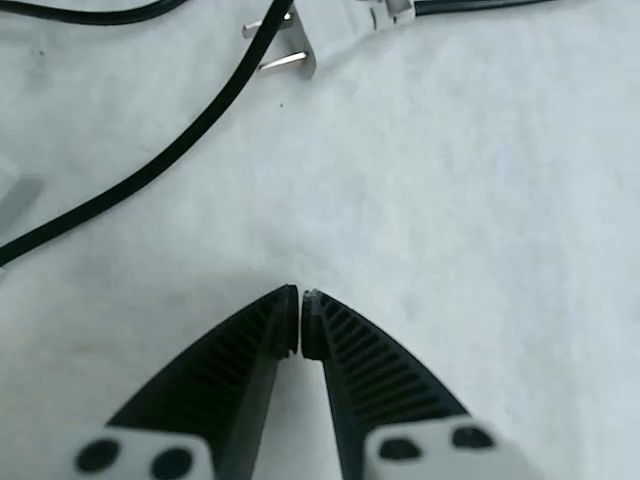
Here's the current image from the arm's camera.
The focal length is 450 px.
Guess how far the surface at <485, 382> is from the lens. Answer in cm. I'd estimate 13.2 cm.
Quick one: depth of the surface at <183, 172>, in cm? Around 14.2 cm.
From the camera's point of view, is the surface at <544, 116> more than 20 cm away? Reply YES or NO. NO
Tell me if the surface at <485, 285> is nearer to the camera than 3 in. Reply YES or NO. NO
